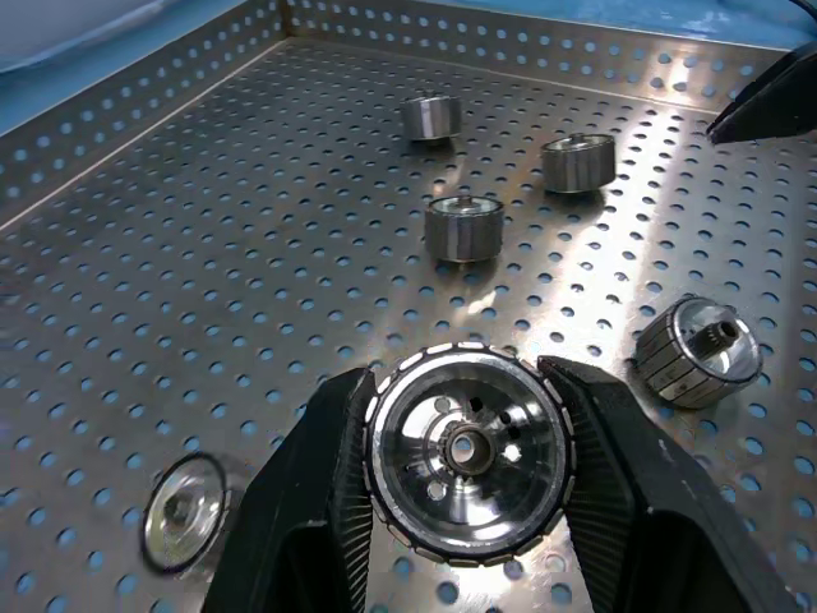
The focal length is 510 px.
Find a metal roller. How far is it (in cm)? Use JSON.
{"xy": [698, 351], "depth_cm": 17.1}
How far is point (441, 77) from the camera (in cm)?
36.9
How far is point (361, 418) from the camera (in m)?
0.086
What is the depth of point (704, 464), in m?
0.175
